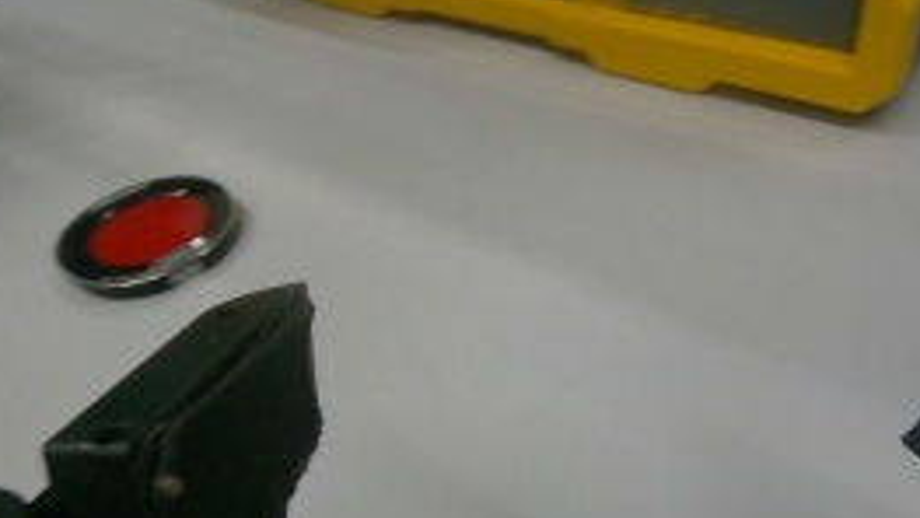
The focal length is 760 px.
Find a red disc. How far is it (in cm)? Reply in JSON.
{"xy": [148, 229], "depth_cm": 27.0}
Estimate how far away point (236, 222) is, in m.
0.282
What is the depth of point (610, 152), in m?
0.297
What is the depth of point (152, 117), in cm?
35.0
